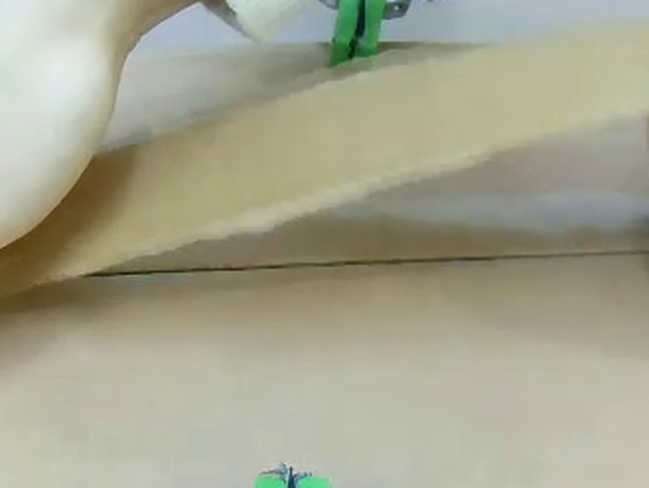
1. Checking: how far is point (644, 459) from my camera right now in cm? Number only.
16.6
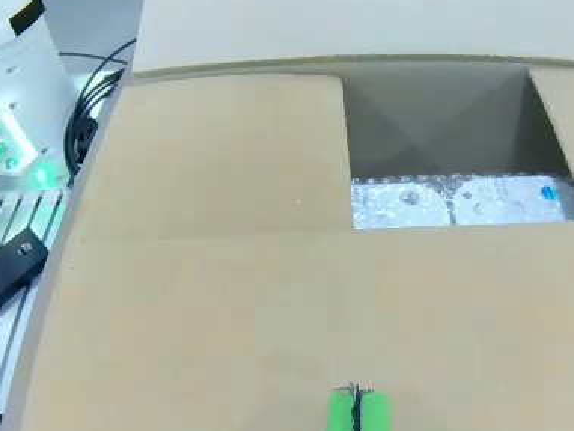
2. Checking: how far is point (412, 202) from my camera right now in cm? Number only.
26.1
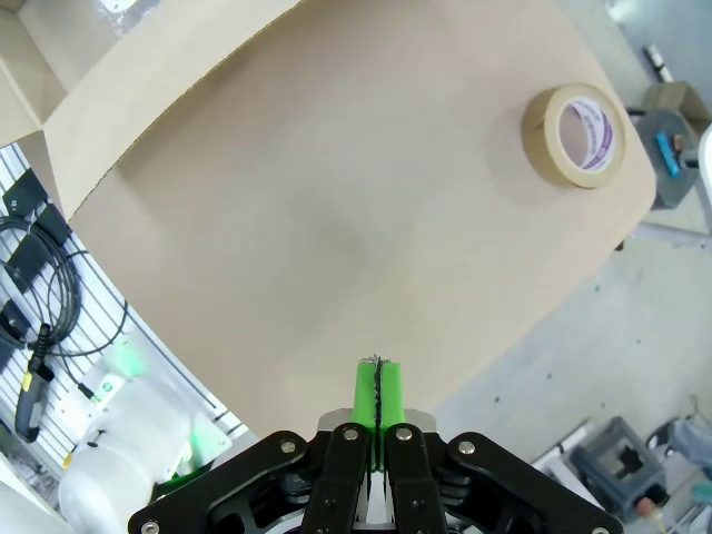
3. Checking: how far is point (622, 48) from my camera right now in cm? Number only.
122.8
